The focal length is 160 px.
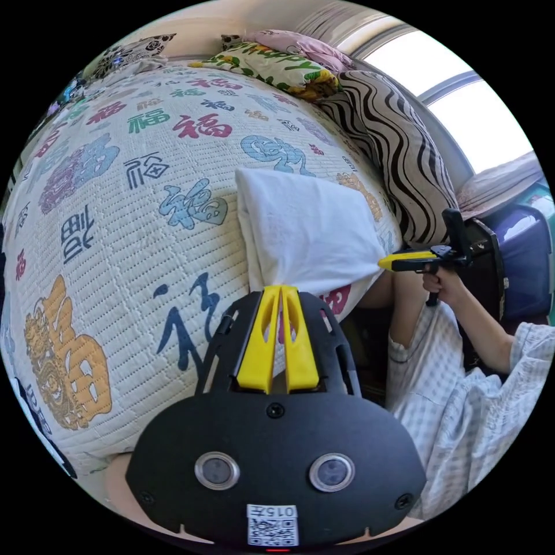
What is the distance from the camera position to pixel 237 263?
0.187m

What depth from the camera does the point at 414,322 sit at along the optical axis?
0.968 ft

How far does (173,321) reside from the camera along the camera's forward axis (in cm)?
13.8

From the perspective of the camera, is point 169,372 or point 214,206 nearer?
point 169,372

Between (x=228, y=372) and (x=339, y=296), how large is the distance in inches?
8.90

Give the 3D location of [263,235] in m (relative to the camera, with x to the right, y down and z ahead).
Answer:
(-0.020, -0.055, 0.183)

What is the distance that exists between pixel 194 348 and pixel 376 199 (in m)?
0.606

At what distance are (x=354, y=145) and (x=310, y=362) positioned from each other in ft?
3.264

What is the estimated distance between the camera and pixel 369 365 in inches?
34.12

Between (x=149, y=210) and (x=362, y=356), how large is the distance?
1.166 meters

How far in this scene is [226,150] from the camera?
21.3 centimetres

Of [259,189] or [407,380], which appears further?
[407,380]

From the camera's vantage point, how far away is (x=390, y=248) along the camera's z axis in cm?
40.5

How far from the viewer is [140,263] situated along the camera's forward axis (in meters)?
0.133

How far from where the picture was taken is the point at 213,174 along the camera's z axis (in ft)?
0.637

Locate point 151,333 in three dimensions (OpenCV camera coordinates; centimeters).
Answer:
(-12.7, 5.1, 12.5)

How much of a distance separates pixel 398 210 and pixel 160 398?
796 millimetres

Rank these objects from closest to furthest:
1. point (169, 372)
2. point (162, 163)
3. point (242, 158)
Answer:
point (169, 372), point (162, 163), point (242, 158)

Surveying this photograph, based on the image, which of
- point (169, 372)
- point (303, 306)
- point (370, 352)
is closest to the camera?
point (303, 306)

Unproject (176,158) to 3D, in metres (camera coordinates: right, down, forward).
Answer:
(-0.158, -0.187, 0.170)

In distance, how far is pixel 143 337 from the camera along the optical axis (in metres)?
0.120

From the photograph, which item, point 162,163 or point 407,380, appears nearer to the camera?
point 162,163

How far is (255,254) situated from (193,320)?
10.3cm
